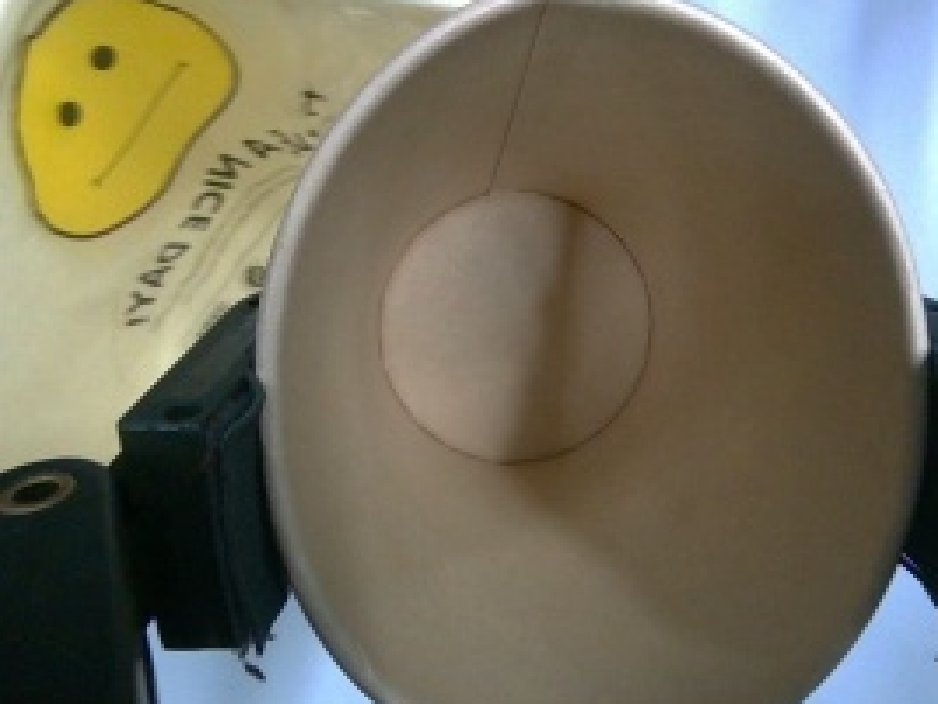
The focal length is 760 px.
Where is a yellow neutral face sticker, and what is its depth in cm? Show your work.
Location: (131, 68)
Opposite edges: (35, 202), (173, 8)
Size in pixels = sqrt((173 - 35)^2 + (202 - 8)^2) = 238 px
Real size: about 7.4 cm
Distance from the camera = focal length * real size / size in pixels = 760 * 7.4 / 238 = 23.6 cm
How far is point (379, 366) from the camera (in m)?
0.14
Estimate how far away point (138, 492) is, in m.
0.07
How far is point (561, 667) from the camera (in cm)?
8.6
